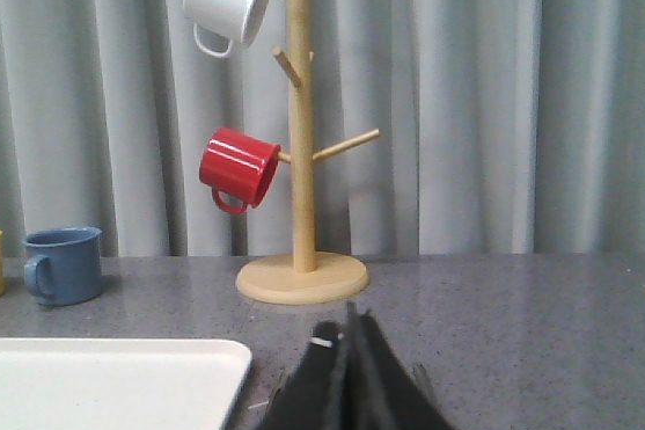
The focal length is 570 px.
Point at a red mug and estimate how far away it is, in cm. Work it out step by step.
Pixel: (237, 168)
Endpoints: (201, 161), (270, 184)
Size in the image = √((270 − 201)² + (184 − 161)²) = 73 px
Real size ≈ 7.8 cm
Distance = focal length × real size / size in the image = 570 × 7.8 / 73 = 60.9 cm
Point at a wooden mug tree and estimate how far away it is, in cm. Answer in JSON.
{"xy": [302, 174], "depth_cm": 61.4}
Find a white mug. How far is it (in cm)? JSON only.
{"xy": [226, 0], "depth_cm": 53.9}
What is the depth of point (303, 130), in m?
0.599
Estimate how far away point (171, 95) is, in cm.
71.1
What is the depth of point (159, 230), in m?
0.736
